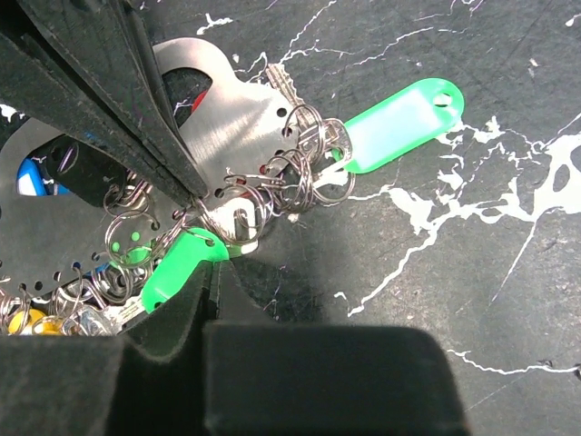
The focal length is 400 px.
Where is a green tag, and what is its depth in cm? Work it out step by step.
Position in the image: (197, 247)
Edges: (143, 288), (217, 237)
Span in pixels = √((217 - 143)² + (288 - 237)²) = 90 px
Actual span ≈ 3.5 cm
Depth = focal length · actual span / span in pixels = 400 · 3.5 / 90 = 15.6 cm
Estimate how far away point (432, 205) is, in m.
0.146
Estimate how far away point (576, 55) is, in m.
0.138
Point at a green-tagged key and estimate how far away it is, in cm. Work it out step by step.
Position in the image: (421, 111)
Edges: (353, 148), (459, 91)
Span in pixels = √((459 - 353)² + (148 - 91)²) = 120 px
Actual span ≈ 4.4 cm
Depth = focal length · actual span / span in pixels = 400 · 4.4 / 120 = 14.7 cm
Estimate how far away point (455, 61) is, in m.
0.147
